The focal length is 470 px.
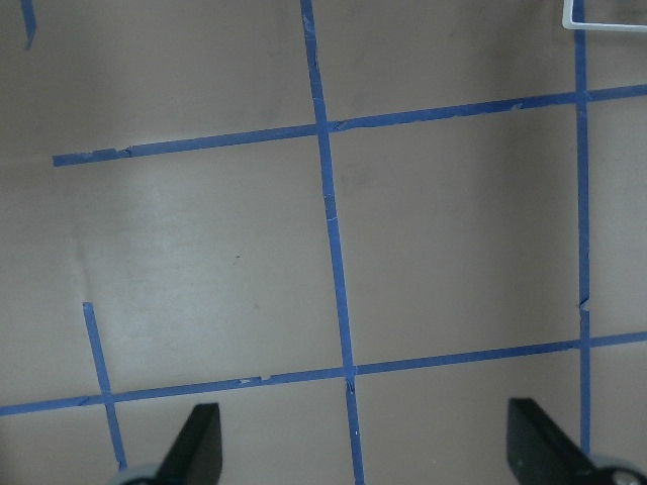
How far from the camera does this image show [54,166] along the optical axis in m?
0.43

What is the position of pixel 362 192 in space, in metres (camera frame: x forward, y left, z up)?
(0.439, -0.035, 0.048)

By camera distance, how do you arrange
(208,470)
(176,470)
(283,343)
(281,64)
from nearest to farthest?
(176,470) → (208,470) → (281,64) → (283,343)

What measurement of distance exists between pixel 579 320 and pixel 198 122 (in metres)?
0.42

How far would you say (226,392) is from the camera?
0.48 meters

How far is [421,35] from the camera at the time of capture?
412 mm

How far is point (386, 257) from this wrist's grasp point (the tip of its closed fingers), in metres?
0.30

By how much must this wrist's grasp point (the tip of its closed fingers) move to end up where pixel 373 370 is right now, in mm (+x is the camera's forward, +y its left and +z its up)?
(315, -37, -70)

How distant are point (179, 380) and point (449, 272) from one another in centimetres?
29.0

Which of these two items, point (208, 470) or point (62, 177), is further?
point (62, 177)

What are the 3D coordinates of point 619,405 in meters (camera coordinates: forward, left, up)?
(0.489, -0.308, -0.169)

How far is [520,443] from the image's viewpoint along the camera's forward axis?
5.33 inches

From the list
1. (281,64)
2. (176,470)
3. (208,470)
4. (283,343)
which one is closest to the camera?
(176,470)

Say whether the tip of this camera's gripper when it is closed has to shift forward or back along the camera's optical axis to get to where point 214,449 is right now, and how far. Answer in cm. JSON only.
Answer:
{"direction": "back", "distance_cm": 2.1}

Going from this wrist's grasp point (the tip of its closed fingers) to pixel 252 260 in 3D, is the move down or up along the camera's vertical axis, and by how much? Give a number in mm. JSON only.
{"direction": "up", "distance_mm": 42}

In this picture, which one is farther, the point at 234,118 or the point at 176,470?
the point at 234,118

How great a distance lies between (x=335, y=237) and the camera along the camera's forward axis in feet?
1.47

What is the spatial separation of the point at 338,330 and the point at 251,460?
170 millimetres

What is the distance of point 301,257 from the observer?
45.1 cm

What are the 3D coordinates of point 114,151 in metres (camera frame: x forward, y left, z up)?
(0.428, 0.192, 0.085)

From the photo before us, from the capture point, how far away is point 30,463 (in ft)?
1.60

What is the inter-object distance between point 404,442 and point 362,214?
0.24 metres

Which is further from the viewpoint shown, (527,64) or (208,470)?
(527,64)

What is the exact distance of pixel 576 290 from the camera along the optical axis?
462 mm

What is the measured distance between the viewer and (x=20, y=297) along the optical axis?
45.4 centimetres

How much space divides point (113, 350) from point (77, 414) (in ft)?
0.27

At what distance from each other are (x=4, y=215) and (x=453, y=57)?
0.44 m
